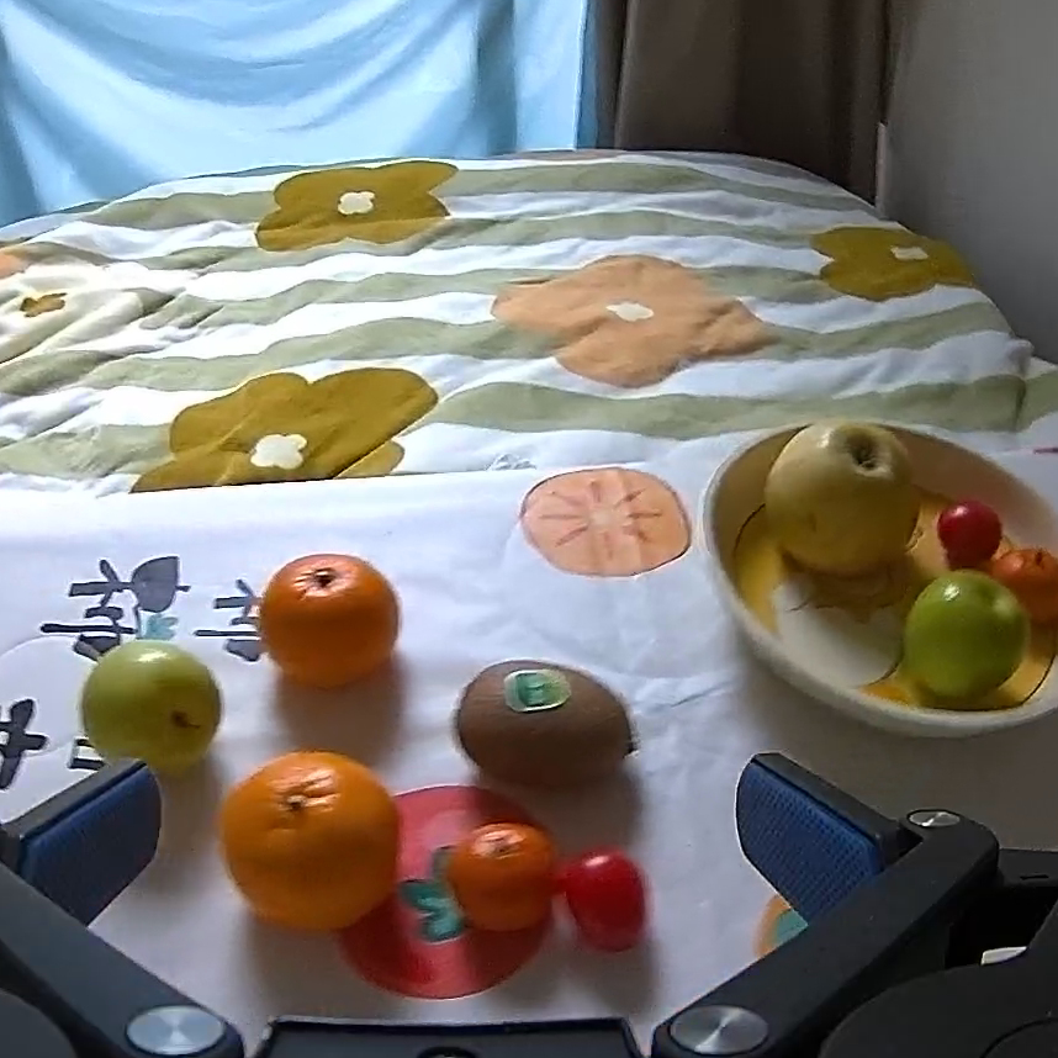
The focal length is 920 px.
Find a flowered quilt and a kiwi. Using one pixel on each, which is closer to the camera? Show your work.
Flowered quilt: at (342, 321), depth ≈ 96.4 cm
Kiwi: at (545, 724), depth ≈ 31.3 cm
Comparison: 31.3 < 96.4
Closer: kiwi
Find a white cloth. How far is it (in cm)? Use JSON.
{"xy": [687, 691], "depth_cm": 36.2}
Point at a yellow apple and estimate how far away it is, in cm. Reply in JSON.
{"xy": [841, 500], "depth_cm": 36.4}
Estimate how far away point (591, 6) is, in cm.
133.8
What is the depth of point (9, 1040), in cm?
5.6
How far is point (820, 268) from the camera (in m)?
1.033
